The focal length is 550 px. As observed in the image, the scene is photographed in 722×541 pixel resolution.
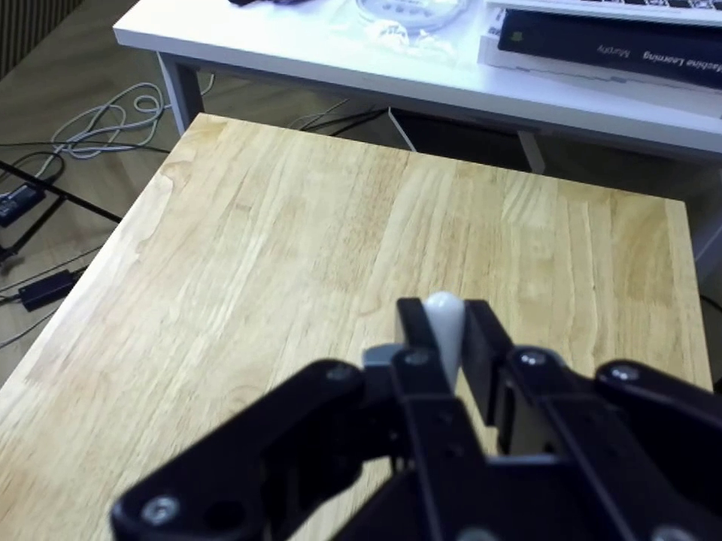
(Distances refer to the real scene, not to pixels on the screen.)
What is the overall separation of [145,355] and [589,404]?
38.4cm

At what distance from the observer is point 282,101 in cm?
171.7

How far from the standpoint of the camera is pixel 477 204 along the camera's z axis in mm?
534

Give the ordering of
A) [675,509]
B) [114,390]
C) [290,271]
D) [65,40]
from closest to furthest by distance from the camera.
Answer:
[675,509]
[114,390]
[290,271]
[65,40]

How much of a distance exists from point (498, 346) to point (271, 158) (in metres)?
0.470

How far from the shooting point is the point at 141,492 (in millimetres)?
86

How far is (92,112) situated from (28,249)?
56.1 centimetres

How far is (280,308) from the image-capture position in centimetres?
45.3

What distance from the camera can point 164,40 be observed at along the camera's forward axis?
646mm

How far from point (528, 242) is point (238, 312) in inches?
10.43

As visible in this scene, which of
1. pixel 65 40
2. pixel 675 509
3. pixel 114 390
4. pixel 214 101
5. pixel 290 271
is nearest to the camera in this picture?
pixel 675 509

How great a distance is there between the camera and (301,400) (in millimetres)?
111

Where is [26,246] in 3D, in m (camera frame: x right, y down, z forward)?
(-0.827, -0.060, 1.345)

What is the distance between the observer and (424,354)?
13.0 cm

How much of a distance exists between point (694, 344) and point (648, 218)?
138mm

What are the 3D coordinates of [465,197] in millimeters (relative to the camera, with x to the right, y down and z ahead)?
(101, -70, 538)

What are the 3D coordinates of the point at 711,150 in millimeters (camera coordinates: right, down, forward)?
(353, -121, 568)

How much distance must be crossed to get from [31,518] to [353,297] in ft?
0.892

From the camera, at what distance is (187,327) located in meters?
0.439

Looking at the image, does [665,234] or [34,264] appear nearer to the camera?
[665,234]

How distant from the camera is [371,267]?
482mm

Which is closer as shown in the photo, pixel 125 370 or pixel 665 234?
pixel 125 370

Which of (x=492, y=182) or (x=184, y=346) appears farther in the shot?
(x=492, y=182)
